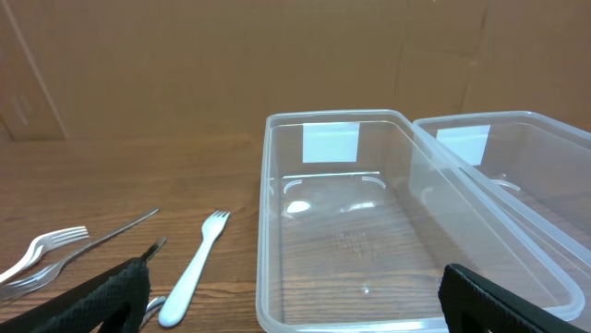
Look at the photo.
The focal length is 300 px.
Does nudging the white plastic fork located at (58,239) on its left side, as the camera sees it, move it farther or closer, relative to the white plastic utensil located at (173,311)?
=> closer
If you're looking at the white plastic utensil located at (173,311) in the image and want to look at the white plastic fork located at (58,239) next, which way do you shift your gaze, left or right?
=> left
